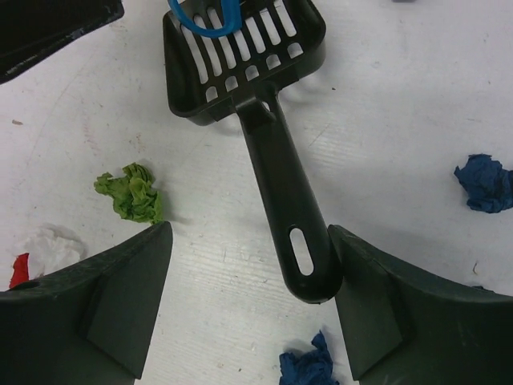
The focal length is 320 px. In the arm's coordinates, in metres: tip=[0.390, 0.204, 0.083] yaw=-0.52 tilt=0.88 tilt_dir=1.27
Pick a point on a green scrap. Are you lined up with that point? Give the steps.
Green scrap: pixel (132, 192)
Spot straight below the gripper: (277, 215)
Error right in the picture: about -0.100 m
Error up in the picture: about 0.016 m
Picture right, in the arm's axes = (cos(yaw), sin(yaw)) = (cos(-0.52), sin(-0.52)) = (0.868, -0.497)
Picture up, in the arm's axes = (-sin(yaw), cos(yaw)) = (0.497, 0.868)
Move = error right * picture right + error up * picture up = -0.100 * (0.868, -0.497) + 0.016 * (0.497, 0.868) = (-0.079, 0.064) m
Target = tip + move = (0.390, 0.204) + (-0.079, 0.064) = (0.311, 0.268) m
Length of the move = sqrt((-0.079)^2 + 0.064^2) = 0.102 m
Lined up (within 0.02 m)? 0.102 >= 0.02, so no
